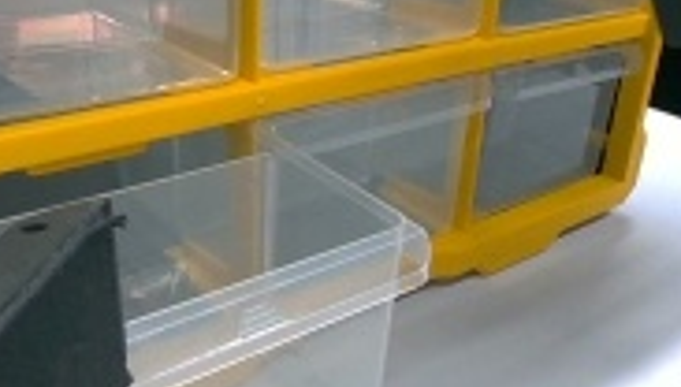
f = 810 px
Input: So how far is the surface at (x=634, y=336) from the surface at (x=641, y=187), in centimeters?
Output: 17.9 centimeters
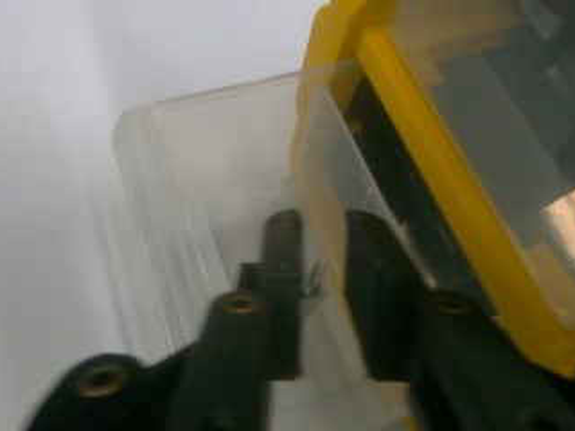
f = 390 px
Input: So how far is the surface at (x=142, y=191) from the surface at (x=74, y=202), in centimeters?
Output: 12.3 centimeters
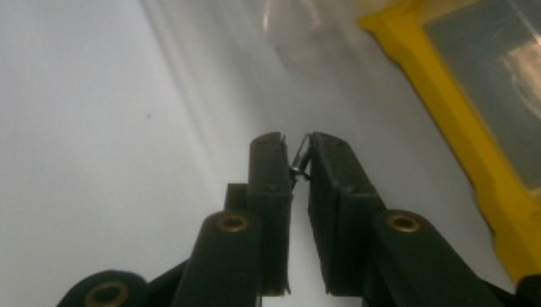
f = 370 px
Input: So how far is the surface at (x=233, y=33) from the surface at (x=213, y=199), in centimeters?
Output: 9.4 centimeters
